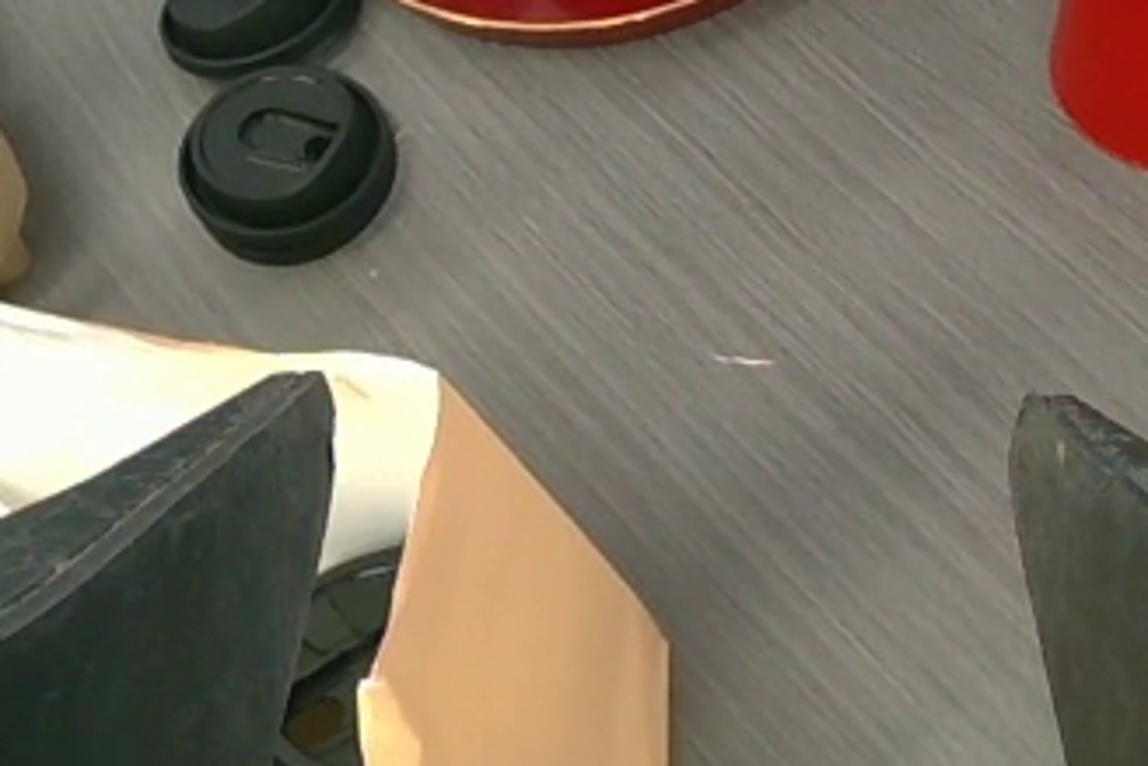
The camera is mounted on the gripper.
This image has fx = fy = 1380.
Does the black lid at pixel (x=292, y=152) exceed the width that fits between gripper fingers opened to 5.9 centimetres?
yes
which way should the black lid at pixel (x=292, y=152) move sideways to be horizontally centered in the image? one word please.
right
